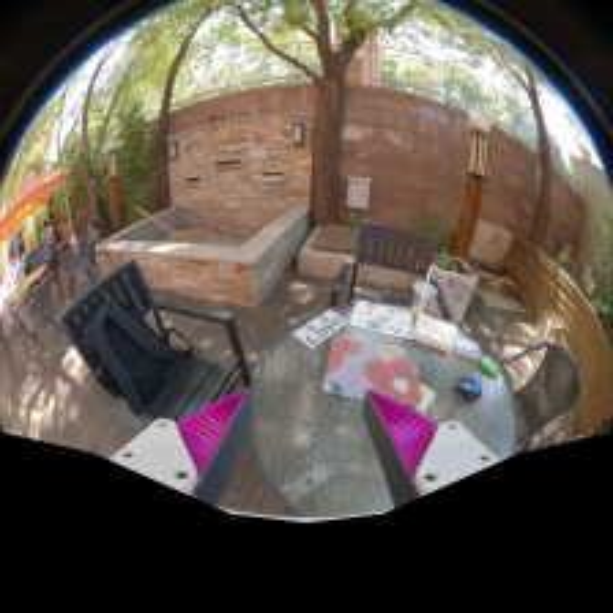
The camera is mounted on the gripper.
Q1. Which is nearest the camera out of the table seen at column 288, row 439 and point column 165, row 400? Tell me briefly.
A1. The table seen at column 288, row 439 is in front.

Q2. I want to know how far point column 379, row 113 is from the camera. Report lengths in feet. Tell me briefly.
A2. 7.7 feet.

Q3. How far is it from the table seen at column 288, row 439 over to point column 272, row 198, in feet? Tell me briefly.
A3. Around 11.0 feet.

Q4. What is the depth value of point column 272, row 198, in feet? Tell me briefly.
A4. That's 10.6 feet.

